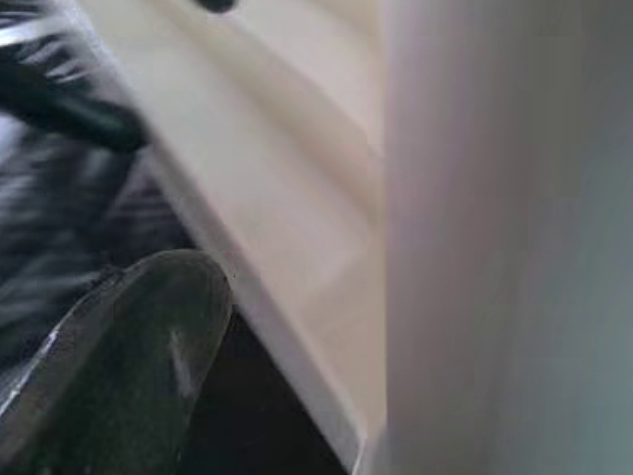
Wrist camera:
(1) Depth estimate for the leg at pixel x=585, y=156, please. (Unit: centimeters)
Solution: 4.6 centimeters from the camera.
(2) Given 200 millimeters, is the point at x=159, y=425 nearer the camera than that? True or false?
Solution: True.
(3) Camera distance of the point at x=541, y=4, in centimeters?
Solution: 4.3 centimeters, roughly.
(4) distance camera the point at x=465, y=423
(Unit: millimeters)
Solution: About 61 millimeters.
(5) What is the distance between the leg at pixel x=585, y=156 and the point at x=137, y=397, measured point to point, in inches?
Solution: Just about 2.0 inches.
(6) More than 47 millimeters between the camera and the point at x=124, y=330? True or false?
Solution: True.
